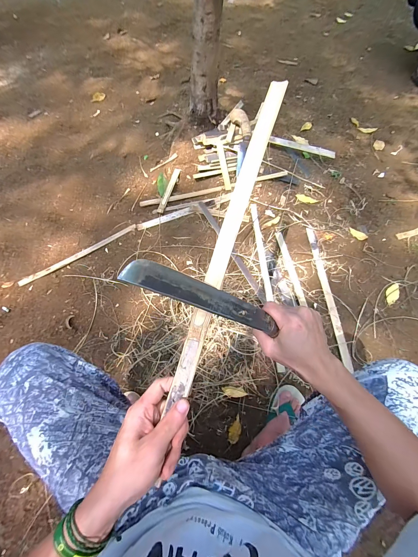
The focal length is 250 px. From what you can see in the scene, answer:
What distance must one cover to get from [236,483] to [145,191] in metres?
1.06

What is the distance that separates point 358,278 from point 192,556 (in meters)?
0.95

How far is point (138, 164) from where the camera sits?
1197 mm

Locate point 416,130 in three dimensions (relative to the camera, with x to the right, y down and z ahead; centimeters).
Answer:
(126.0, -90.2, 151.3)

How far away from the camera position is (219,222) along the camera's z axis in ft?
3.36

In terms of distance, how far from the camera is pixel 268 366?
2.656 ft

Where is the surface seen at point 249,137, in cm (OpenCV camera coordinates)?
(18.3, -64.1, 113.0)

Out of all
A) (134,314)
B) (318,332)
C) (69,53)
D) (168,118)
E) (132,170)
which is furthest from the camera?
(69,53)

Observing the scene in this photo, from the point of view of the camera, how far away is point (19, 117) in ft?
4.72

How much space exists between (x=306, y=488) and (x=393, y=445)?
19.0cm

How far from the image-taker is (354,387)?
1.099 ft

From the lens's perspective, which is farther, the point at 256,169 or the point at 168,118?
the point at 168,118

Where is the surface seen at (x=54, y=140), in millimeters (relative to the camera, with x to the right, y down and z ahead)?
(-824, -735, 1330)

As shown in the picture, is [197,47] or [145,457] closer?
[145,457]

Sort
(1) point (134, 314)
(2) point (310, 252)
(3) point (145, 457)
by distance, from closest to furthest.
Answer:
(3) point (145, 457) → (1) point (134, 314) → (2) point (310, 252)

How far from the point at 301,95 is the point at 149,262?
1.90 m

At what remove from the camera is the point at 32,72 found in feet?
5.61

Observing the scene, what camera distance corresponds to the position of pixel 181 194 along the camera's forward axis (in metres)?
1.10

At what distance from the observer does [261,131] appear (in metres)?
0.38

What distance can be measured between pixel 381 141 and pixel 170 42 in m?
1.79

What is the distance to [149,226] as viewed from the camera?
3.370 feet

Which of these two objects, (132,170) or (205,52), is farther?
(132,170)

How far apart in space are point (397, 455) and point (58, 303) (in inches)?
38.33
